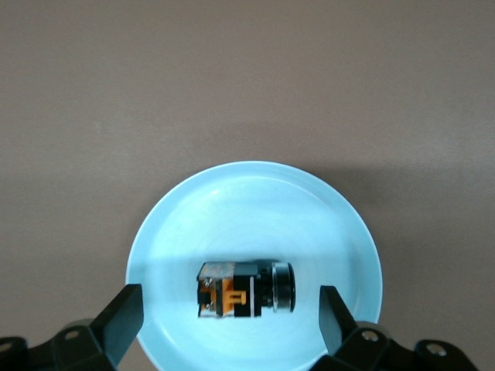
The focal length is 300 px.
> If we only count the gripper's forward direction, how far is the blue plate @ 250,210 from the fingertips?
0.067 m.
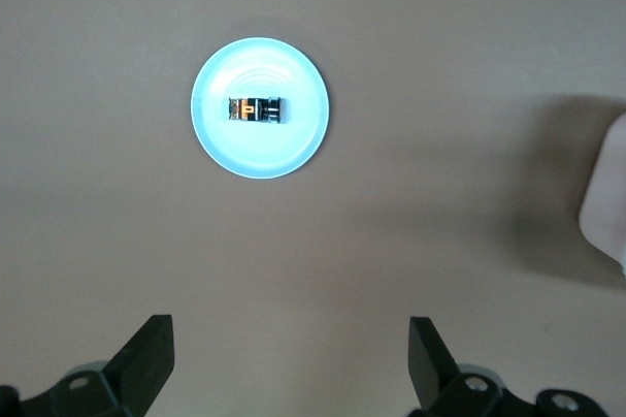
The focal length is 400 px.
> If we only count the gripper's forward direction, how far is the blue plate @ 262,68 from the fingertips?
0.385 m.
